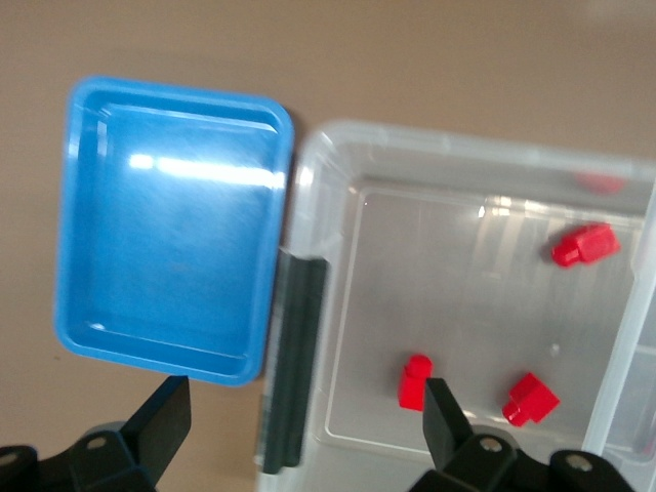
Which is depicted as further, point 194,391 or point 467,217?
point 194,391

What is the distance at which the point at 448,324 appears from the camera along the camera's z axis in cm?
46.0

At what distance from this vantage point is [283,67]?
44.8cm

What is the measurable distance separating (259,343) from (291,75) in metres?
0.311

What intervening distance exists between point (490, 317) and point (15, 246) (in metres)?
0.595

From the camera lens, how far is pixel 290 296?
0.301 metres

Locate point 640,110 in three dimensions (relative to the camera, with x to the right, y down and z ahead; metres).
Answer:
(0.328, -0.149, 0.418)

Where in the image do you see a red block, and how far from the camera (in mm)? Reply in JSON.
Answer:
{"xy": [414, 381], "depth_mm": 437}

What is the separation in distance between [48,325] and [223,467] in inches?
11.59

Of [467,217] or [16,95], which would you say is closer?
[467,217]

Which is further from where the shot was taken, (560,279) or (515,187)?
(560,279)

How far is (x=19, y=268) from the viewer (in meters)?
0.508

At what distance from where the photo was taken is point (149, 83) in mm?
440

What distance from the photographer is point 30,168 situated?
49.1 cm

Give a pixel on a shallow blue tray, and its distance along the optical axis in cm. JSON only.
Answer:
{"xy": [173, 267], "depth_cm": 48.7}

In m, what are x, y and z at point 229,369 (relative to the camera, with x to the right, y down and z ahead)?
(-0.123, 0.143, 0.477)

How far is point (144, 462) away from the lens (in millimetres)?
115

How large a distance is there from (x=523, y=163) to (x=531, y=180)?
85 mm

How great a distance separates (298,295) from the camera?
11.79 inches
